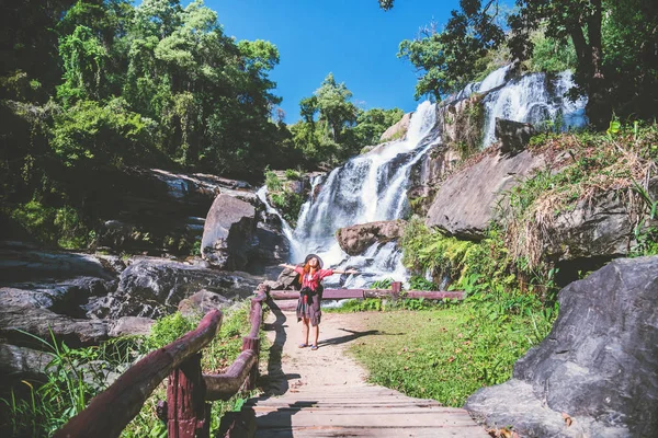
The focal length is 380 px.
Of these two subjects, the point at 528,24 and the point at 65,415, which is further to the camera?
the point at 528,24

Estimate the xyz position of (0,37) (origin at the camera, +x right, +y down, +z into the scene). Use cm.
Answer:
(-878, -485, 1025)

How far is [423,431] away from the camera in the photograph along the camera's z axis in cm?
298

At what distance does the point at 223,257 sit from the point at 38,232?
955 cm

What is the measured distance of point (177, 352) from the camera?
201 centimetres

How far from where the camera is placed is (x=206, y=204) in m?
24.1

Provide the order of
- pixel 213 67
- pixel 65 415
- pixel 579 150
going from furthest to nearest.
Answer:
pixel 213 67 → pixel 579 150 → pixel 65 415

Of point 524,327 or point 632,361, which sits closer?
point 632,361

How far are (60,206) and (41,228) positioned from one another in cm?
180

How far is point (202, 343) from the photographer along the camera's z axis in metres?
2.39

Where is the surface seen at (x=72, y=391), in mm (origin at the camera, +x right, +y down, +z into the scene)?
(-2163, 1459, 3240)

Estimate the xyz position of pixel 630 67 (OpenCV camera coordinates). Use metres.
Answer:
(7.27, -3.67, 9.27)

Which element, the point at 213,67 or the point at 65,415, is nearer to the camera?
the point at 65,415

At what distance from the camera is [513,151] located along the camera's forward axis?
10547 millimetres

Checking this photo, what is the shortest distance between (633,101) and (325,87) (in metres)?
39.0

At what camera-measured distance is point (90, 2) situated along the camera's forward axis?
102 feet

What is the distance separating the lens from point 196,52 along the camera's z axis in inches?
1176

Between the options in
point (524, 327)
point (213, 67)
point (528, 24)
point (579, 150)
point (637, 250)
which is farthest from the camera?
point (213, 67)

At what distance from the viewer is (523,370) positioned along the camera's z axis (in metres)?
3.86

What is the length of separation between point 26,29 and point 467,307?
43.0ft

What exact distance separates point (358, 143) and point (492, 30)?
35213mm

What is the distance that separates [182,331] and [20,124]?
19.4 m

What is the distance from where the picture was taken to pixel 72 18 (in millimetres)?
29750
